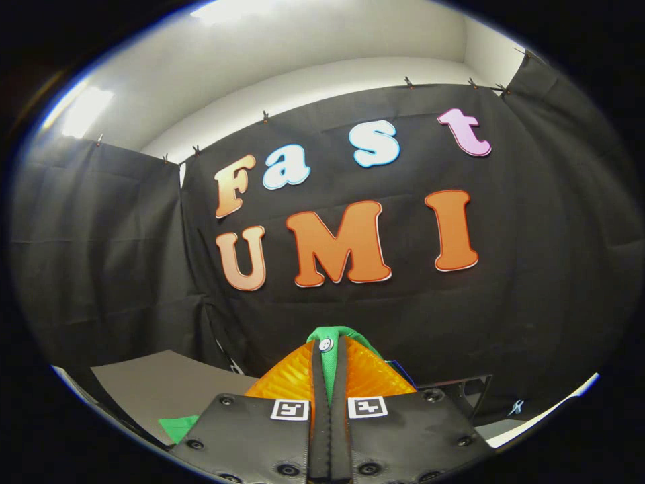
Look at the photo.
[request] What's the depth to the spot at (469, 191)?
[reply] 632 mm
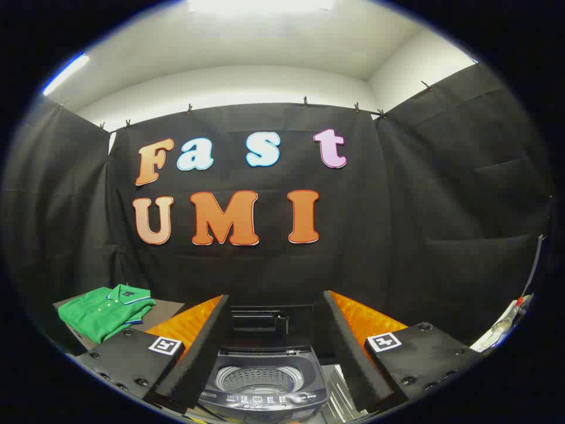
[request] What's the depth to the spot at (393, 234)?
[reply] 1009 mm
